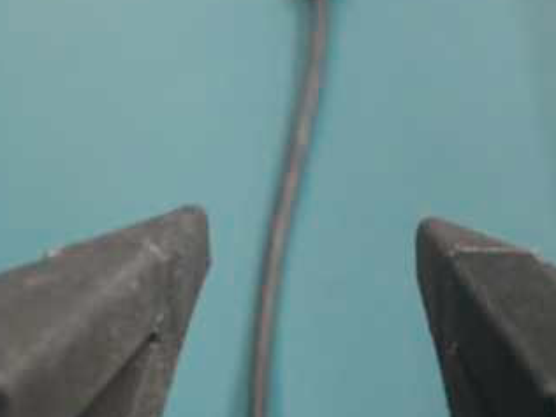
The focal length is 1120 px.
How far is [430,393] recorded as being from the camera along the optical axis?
310 millimetres

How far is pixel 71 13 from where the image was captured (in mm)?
418

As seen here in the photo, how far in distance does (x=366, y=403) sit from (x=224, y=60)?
0.465 feet

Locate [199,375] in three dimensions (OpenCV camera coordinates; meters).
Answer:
(-0.022, 0.047, 0.321)

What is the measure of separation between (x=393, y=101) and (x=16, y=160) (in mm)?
127

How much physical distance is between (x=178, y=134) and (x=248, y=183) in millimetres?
33

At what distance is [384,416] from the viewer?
307 mm

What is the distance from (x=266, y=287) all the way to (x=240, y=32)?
0.11 metres

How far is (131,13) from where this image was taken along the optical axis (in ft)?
1.36

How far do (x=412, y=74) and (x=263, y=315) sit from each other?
0.10 m

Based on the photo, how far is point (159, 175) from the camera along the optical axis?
366mm

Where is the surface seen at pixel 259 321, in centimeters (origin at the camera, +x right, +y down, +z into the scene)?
(-0.5, 3.3, 32.8)

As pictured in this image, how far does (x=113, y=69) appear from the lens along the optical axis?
0.40m

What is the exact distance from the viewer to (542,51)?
380mm

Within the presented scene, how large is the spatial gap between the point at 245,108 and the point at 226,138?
0.01 metres

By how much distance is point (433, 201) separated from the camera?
347 millimetres

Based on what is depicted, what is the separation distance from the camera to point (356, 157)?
1.185 feet

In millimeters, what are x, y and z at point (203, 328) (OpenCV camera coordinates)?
(-22, 35, 330)
